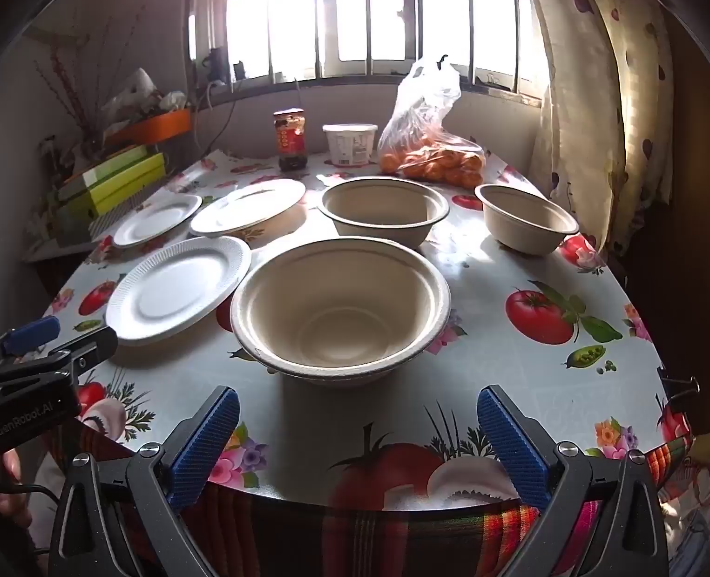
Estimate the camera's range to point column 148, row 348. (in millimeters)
Its depth is about 189 millimeters.
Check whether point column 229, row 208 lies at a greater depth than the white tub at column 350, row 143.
No.
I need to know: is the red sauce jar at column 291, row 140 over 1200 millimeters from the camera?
No.
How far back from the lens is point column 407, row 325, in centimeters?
Estimated at 18.9 centimeters.
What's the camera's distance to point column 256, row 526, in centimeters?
I'd say 9.6 centimeters.
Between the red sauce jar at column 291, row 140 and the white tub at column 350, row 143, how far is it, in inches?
About 4.9 inches.
